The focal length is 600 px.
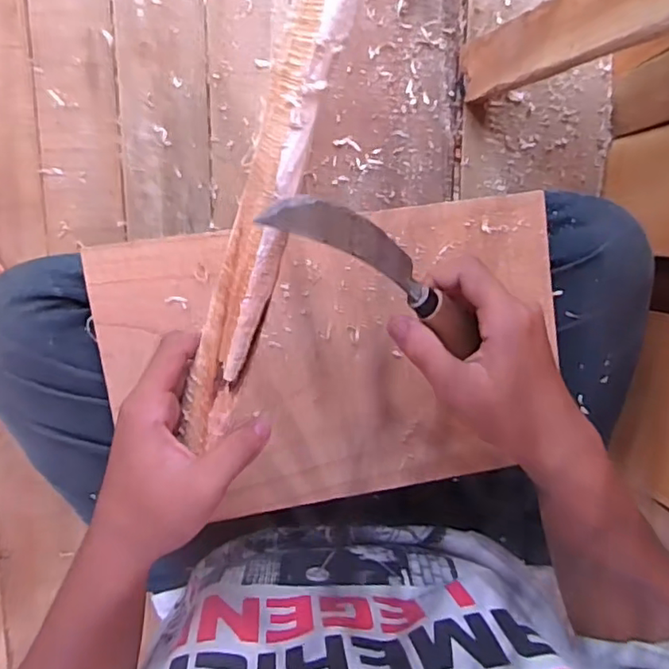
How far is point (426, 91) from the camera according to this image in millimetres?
631

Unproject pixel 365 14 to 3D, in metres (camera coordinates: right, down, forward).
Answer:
(0.032, -0.331, 0.616)

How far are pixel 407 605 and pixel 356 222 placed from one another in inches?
10.43

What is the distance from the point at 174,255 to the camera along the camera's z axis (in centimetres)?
41.2

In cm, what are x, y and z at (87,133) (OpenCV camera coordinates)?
(-25.9, -21.0, 62.2)

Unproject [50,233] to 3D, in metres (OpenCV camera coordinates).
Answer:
(-0.303, -0.107, 0.635)

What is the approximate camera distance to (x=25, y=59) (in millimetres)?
607

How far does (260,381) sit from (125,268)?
0.121 m

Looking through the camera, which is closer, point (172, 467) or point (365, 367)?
point (172, 467)

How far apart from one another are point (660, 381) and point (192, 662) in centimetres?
45.9

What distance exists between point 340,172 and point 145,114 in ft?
0.700

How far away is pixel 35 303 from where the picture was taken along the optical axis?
0.419 metres

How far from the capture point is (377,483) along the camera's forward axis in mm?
442

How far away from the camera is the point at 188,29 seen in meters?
0.610

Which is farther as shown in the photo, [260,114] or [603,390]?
[260,114]

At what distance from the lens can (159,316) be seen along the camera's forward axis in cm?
41.6

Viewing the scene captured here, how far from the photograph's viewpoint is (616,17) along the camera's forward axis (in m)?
0.414

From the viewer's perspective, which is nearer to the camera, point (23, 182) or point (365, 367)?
point (365, 367)

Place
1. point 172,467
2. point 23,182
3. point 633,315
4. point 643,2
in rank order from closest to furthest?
point 172,467 → point 643,2 → point 633,315 → point 23,182

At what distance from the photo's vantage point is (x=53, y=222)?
634 millimetres

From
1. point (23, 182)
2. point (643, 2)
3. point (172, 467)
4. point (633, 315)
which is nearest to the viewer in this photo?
point (172, 467)

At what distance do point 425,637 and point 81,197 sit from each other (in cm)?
53.6

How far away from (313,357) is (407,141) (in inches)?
12.75
